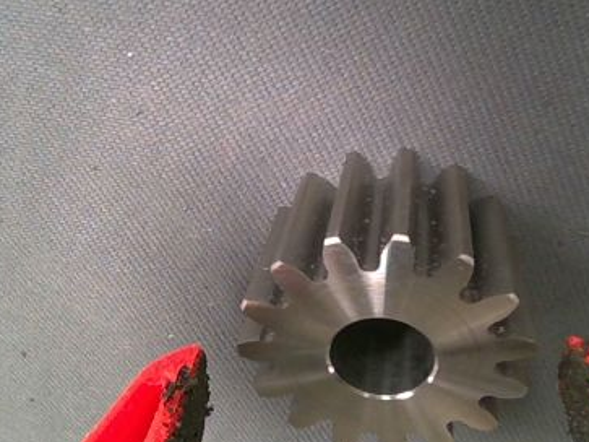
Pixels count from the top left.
**Question:** will need to grip the smaller gear at (x=383, y=312), how wide is it
**Answer:** 3.6 centimetres, roughly.

